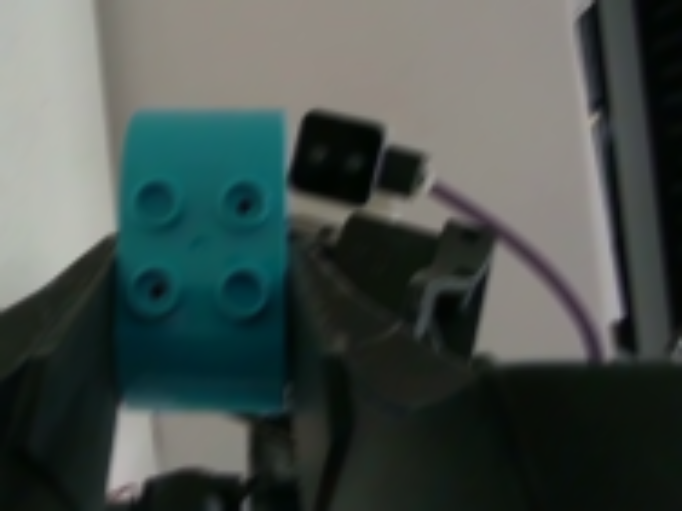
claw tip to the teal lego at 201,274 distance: 2.3 cm.
